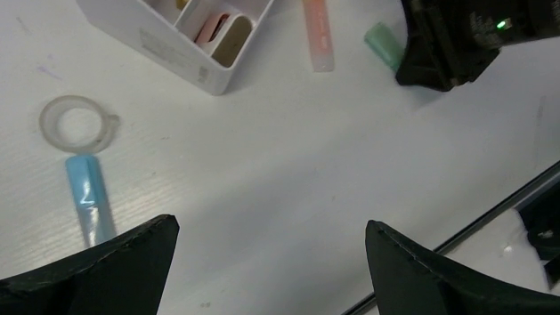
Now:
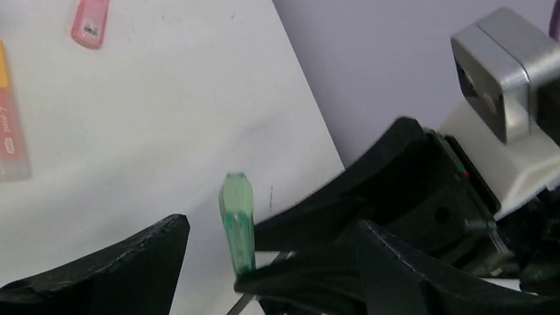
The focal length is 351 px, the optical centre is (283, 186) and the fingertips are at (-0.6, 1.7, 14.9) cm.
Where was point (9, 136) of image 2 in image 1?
[324, 35]
